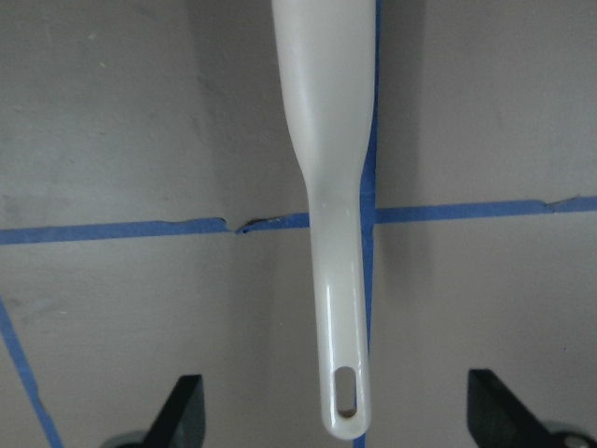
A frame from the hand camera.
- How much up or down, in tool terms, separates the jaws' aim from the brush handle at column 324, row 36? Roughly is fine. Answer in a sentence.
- Move 130 millimeters up.
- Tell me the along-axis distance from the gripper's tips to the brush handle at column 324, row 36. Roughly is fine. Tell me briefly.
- Approx. 24 millimeters.
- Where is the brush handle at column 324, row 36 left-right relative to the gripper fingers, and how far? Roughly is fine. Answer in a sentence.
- That's 3 millimeters to the left.
